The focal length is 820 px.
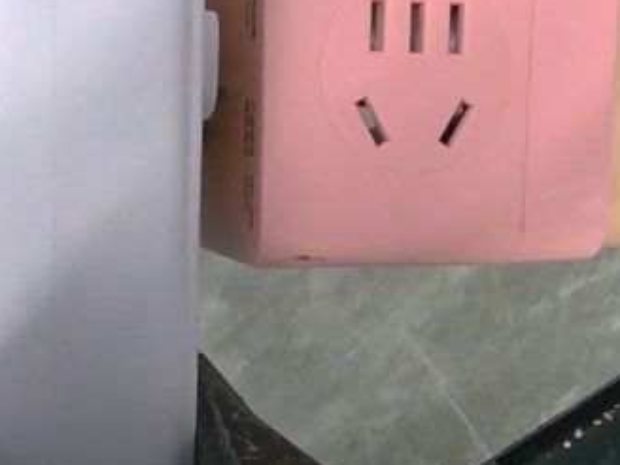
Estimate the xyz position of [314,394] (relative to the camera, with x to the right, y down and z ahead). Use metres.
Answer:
(0.000, 0.053, 0.271)

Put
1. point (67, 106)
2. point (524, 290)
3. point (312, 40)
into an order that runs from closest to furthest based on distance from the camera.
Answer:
point (67, 106) < point (312, 40) < point (524, 290)

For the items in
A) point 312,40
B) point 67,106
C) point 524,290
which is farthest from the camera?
point 524,290

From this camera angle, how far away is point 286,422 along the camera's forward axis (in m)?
0.272

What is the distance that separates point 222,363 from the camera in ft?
0.858

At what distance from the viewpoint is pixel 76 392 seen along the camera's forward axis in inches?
3.80

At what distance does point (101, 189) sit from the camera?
0.097m

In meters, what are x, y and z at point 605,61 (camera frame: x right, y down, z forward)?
(0.044, -0.026, 0.140)

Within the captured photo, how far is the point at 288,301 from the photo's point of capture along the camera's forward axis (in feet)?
0.850

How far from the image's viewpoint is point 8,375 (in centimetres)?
9.5

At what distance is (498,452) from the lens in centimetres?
29.1

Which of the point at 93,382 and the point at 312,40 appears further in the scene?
the point at 312,40

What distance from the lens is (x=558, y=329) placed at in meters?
0.280

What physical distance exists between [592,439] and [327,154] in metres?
0.206

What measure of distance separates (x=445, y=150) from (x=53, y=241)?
6.4 cm

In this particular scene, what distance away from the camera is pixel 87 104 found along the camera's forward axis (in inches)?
3.78

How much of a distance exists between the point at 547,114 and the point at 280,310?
0.137m

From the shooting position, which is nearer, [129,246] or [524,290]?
[129,246]

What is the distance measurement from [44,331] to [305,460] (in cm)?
3.5

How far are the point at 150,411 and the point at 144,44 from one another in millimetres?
45

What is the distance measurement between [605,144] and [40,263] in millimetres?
92

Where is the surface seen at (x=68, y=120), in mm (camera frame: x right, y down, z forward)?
(-29, -14, 96)

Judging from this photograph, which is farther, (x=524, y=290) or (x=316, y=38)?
(x=524, y=290)
